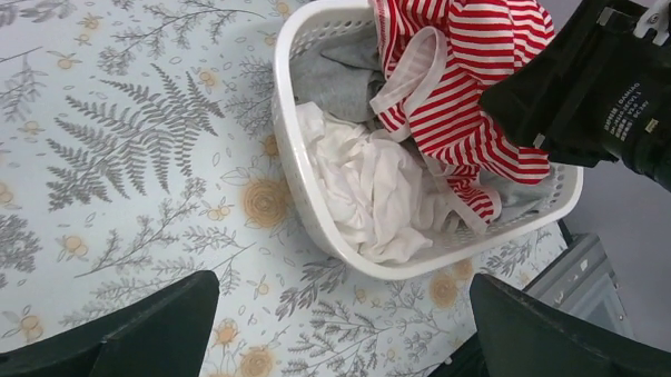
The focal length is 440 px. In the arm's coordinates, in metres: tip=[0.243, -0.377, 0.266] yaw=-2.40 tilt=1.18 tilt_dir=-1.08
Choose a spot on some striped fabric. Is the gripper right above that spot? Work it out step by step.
Striped fabric: pixel (461, 21)
Going straight down, the gripper lands at: (189, 311)
Gap right in the picture ≈ 0.148 m
Gap up in the picture ≈ 0.219 m
Picture right, in the arm's axes = (cos(yaw), sin(yaw)) = (cos(-2.40), sin(-2.40)) = (-0.737, -0.675)
Picture up, in the arm's axes = (-sin(yaw), cos(yaw)) = (0.675, -0.737)
Move = gap right × picture right + gap up × picture up = 0.148 × (-0.737, -0.675) + 0.219 × (0.675, -0.737) = (0.039, -0.261) m
New position = tip + move = (0.243, -0.377) + (0.039, -0.261) = (0.282, -0.638) m
Distance to move = √(0.039² + (-0.261)²) = 0.264 m
Lined up (within 0.02 m)? 0.264 ≥ 0.02, so no
